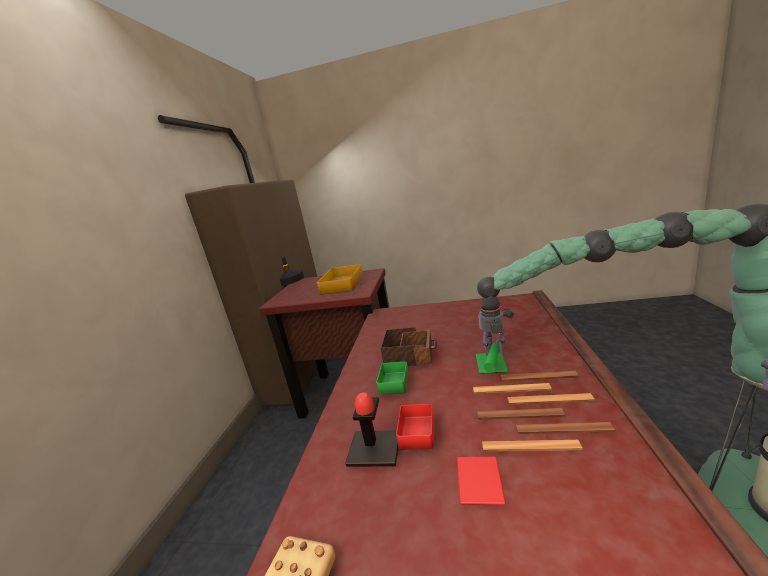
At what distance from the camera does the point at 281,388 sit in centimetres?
237.4

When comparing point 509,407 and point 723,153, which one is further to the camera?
point 723,153

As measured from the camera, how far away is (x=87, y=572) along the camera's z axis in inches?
50.38

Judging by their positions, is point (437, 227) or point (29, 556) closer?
point (29, 556)

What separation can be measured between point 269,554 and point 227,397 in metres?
1.621

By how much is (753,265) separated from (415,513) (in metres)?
1.091

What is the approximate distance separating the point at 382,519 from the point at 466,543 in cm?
18.8

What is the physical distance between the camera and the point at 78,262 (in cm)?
137.1

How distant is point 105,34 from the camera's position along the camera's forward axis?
160.1 cm

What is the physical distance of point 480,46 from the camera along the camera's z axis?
8.405 ft

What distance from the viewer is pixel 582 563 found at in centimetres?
61.0

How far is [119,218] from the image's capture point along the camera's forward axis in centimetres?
156.6

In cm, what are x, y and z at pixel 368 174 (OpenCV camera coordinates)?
(-14.0, -102.6, 300.8)

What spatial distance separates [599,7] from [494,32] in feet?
2.371

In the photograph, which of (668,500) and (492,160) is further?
(492,160)

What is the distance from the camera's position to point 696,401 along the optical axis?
5.979ft

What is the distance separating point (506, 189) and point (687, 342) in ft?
5.635

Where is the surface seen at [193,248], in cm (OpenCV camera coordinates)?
(-114.8, -23.8, 200.4)

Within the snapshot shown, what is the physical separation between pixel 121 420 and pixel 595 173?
3517mm

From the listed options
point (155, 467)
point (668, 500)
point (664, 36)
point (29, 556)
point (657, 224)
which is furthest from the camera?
point (664, 36)

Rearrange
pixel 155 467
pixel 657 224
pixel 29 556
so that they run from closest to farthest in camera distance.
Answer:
1. pixel 657 224
2. pixel 29 556
3. pixel 155 467

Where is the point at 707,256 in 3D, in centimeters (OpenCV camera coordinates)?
(266.2, -25.9, 273.7)

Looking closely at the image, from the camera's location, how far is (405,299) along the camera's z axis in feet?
11.056
